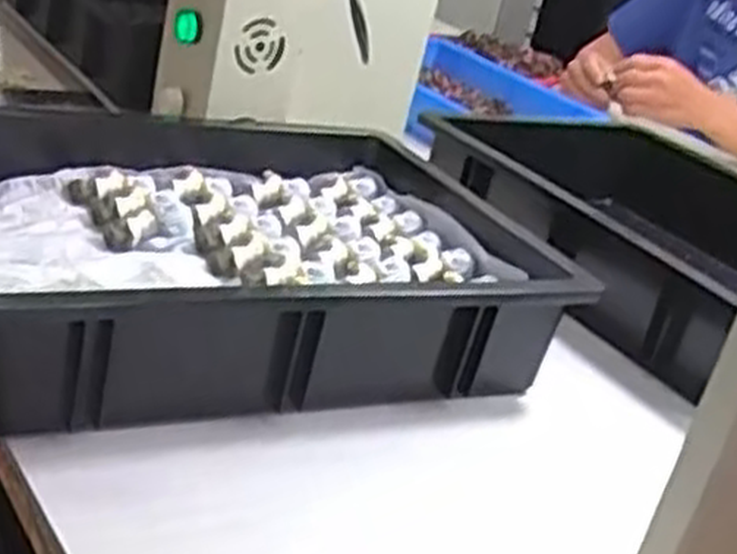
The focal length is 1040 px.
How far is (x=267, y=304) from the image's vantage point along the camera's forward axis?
57.4 cm

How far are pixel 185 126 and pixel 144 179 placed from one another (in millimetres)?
67

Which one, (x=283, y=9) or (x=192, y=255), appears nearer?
(x=192, y=255)

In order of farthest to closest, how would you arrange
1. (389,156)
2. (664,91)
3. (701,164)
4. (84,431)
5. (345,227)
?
(664,91) → (701,164) → (389,156) → (345,227) → (84,431)

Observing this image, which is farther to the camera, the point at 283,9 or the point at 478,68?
the point at 478,68

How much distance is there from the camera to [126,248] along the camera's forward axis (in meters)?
0.71

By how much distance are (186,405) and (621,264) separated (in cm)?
38.5

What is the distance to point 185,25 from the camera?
903 mm

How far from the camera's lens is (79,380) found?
54.5 centimetres

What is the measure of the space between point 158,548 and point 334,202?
0.41 metres

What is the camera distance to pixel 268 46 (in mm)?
911

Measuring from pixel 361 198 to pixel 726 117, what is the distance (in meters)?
0.69

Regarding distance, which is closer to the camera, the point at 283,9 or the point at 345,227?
the point at 345,227

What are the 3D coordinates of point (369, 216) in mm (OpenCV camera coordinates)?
(1, -49, 845)

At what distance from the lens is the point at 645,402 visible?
782 millimetres

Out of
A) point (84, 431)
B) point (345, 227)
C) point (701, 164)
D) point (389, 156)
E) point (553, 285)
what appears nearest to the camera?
point (84, 431)

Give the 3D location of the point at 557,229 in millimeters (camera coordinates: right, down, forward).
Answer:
(156, -39, 872)

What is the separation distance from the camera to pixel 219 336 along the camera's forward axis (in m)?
0.58

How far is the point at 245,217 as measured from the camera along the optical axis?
768 millimetres

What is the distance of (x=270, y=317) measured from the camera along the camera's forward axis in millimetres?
581

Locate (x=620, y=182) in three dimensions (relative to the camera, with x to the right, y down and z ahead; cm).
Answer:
(28.6, -10.7, 120.5)

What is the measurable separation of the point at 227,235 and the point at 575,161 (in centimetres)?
51.0

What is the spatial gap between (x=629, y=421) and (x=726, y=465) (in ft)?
0.80
